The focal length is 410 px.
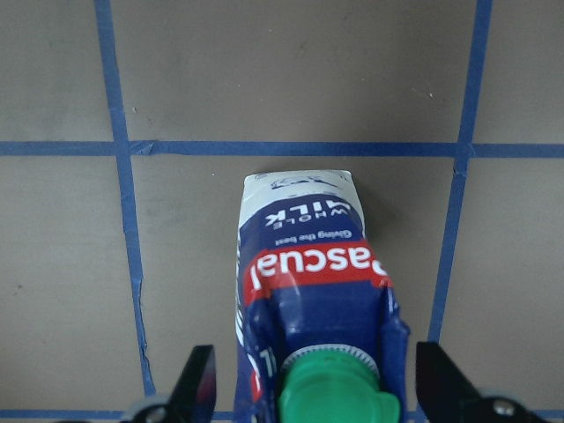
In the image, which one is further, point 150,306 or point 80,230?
point 150,306

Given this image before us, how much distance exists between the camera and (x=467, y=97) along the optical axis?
273 millimetres

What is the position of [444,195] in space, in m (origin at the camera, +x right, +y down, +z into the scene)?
(0.116, -0.012, 0.295)

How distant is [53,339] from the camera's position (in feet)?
1.102

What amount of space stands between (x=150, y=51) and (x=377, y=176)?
0.173m

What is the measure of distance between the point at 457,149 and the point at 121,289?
0.271m

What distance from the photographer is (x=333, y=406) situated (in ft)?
0.380

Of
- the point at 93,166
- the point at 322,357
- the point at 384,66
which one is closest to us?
the point at 322,357

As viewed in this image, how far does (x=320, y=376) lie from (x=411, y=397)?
287 millimetres

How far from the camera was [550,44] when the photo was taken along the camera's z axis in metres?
0.262

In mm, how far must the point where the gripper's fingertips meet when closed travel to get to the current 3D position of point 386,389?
44

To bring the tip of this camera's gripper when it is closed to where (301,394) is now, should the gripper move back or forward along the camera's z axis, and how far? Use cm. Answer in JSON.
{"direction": "back", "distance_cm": 4.4}

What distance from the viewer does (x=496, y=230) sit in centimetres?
30.5

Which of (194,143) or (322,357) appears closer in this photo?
(322,357)

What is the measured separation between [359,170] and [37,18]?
0.230m

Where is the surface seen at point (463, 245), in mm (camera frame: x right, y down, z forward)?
(135, 26, 309)

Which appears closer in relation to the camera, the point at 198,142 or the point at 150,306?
the point at 198,142

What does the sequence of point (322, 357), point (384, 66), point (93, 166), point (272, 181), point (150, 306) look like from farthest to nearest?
point (150, 306) → point (93, 166) → point (384, 66) → point (272, 181) → point (322, 357)

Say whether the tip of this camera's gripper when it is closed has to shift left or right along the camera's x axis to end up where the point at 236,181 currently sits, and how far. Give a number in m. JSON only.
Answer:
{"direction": "left", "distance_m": 0.045}

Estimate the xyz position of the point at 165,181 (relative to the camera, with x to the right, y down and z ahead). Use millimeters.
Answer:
(-84, -21, 291)

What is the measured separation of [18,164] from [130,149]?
3.21 inches

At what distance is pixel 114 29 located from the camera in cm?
25.8

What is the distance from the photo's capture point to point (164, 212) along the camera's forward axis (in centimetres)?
29.9

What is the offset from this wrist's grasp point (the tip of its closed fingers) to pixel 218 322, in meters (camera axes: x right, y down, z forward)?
(-0.064, 0.032, 0.171)

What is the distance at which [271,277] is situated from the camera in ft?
0.427

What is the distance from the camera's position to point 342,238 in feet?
0.455

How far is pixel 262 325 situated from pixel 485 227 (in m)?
0.240
